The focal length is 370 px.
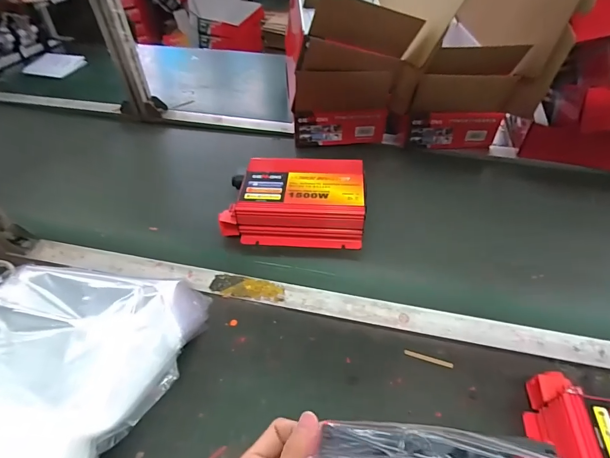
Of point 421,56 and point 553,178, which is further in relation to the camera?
point 553,178

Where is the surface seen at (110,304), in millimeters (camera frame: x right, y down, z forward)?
(-259, 101, 490)

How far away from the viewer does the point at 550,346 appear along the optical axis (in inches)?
18.91

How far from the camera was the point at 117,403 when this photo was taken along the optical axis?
1.331 ft

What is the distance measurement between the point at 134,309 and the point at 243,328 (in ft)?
0.477

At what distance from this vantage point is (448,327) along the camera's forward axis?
1.633 ft

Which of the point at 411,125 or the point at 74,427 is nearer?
the point at 74,427

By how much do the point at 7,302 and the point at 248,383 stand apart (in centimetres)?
34.8

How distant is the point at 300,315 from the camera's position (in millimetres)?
513

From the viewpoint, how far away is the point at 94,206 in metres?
0.832

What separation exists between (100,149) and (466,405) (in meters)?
0.845

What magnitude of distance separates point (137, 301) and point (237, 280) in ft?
0.457

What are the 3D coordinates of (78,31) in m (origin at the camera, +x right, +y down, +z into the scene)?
(-0.812, -0.708, 1.317)

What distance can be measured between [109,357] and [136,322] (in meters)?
0.049

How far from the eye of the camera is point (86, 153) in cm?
79.9

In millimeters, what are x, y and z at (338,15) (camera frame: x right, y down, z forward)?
(56, -359, 618)

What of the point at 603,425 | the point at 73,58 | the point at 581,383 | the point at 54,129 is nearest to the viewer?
the point at 603,425

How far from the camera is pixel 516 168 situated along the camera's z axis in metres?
0.775

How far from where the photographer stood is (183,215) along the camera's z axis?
0.996m

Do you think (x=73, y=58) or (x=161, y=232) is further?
(x=73, y=58)

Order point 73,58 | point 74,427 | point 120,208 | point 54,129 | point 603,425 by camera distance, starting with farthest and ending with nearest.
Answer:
point 73,58, point 120,208, point 54,129, point 74,427, point 603,425

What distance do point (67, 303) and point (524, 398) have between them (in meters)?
0.587

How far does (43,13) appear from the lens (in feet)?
4.016
